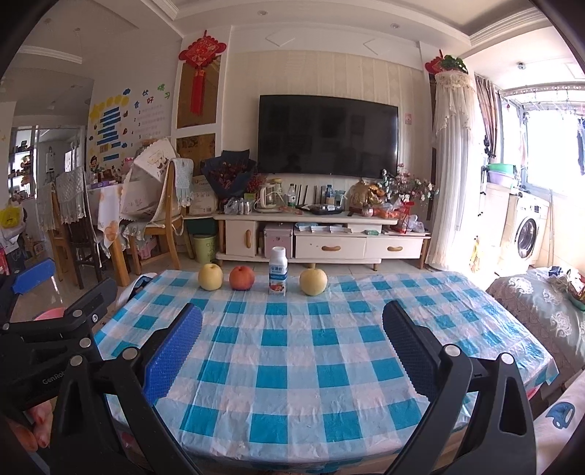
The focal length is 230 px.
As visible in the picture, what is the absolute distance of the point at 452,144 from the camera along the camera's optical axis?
137.1 centimetres

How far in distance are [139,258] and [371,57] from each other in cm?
288.8

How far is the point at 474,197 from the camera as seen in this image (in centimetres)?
145.3

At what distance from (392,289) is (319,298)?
0.804ft

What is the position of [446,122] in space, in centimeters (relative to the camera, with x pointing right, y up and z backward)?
(125.9, 98.9, -135.4)

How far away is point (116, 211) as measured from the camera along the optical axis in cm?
124.7

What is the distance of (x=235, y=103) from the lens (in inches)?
66.58

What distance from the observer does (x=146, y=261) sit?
1756 mm

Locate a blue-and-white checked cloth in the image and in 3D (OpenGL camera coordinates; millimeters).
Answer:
(303,358), at (19, -232, -407)

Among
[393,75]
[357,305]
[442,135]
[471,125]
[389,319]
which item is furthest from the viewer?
[393,75]

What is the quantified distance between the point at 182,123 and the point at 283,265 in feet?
6.309

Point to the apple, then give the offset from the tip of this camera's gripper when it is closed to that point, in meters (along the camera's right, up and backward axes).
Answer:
(241,277), offset (-0.155, -0.069, -0.512)

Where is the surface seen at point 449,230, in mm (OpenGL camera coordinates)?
(1305, 100, -1573)

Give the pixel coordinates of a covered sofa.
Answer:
(541, 314)

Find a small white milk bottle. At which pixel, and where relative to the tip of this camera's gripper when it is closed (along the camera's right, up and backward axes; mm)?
(277, 270), offset (-47, -43, -488)

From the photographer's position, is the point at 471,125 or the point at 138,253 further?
the point at 138,253

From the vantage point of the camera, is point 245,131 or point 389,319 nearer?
point 389,319

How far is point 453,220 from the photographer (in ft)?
5.059

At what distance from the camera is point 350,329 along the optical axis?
0.489 m

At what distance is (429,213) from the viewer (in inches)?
73.02

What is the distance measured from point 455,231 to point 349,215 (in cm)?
95.7
